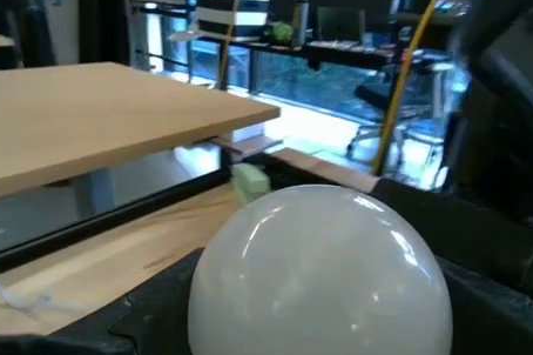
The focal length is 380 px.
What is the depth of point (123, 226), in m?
0.516
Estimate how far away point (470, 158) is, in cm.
17.7
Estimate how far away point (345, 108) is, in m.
3.544
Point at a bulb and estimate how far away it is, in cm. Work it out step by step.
Pixel: (321, 327)
Endpoints: (190, 297), (447, 297)
Span in pixels = 447 - 190 = 257 px
Actual span: about 5.5 cm
Distance from the camera = focal length * actual span / span in pixels = 380 * 5.5 / 257 = 8.1 cm
